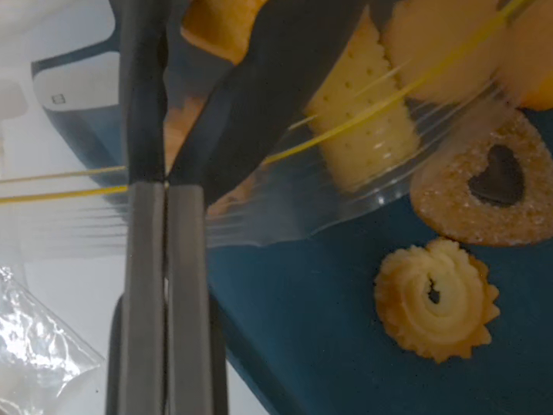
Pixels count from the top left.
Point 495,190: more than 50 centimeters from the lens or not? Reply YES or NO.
NO
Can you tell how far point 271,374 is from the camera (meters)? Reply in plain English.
Looking through the camera, point 271,374 is about 0.195 meters away.
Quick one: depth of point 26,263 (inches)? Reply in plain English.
Measured from the camera, point 26,263 is 7.1 inches away.
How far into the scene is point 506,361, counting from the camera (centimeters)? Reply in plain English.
From the viewpoint of this photo, point 506,361 is 21.5 centimeters away.
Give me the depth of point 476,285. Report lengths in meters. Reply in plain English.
Seen from the camera, point 476,285 lies at a depth of 0.208 meters.
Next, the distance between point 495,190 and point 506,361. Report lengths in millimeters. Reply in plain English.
A straight line from point 495,190 to point 506,361 would be 59 millimeters long.
